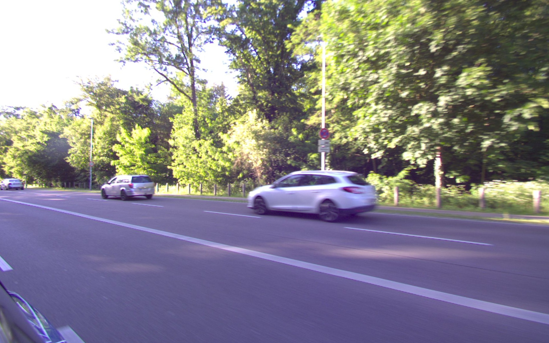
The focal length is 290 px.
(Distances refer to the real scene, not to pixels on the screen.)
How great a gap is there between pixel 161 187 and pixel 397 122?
12603 millimetres

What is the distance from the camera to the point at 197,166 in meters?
25.8

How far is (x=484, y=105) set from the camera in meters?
10.8

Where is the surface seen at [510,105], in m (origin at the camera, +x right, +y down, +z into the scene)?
(8.06, -2.18, 10.21)

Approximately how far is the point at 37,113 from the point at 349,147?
72.1m

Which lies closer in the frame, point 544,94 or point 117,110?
point 544,94

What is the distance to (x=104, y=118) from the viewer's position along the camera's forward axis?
3973 centimetres

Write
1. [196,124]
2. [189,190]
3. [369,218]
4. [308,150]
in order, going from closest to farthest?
[369,218]
[308,150]
[189,190]
[196,124]

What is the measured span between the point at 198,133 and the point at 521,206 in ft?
82.3

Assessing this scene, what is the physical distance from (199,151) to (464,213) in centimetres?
2074

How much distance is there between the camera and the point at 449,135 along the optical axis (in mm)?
12045

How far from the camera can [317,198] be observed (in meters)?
8.69

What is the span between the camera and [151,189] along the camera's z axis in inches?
623

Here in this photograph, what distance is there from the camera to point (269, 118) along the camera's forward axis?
25889 millimetres

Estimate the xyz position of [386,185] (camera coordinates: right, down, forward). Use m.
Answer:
(2.89, 0.36, 7.66)

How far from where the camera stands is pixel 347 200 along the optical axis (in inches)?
319

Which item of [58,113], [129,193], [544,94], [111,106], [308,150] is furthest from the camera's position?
[58,113]

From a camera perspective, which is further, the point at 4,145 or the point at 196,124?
the point at 4,145

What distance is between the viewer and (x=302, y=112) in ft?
82.4

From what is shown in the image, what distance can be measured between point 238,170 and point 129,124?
2110 cm

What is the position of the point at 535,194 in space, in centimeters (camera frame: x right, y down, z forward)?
(1045, 89, 1200)

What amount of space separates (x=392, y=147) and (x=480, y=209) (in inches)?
292

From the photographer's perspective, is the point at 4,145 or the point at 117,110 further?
the point at 4,145
